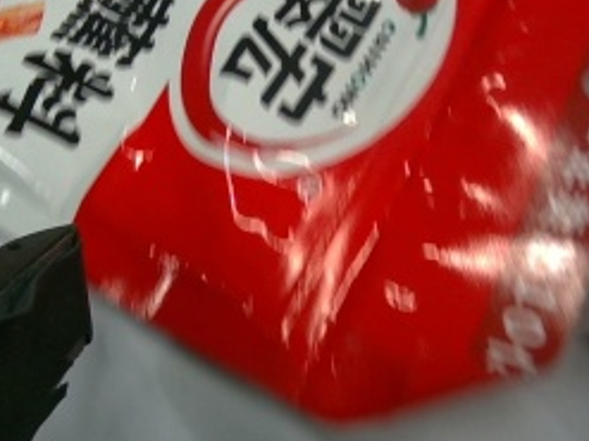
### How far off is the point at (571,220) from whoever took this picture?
8.5 centimeters

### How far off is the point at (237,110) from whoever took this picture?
11.8 centimeters

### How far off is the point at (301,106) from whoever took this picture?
11.7 centimeters

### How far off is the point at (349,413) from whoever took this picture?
9.0 centimeters

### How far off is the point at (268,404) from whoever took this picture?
10.1 centimeters

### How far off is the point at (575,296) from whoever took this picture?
8.2 centimeters

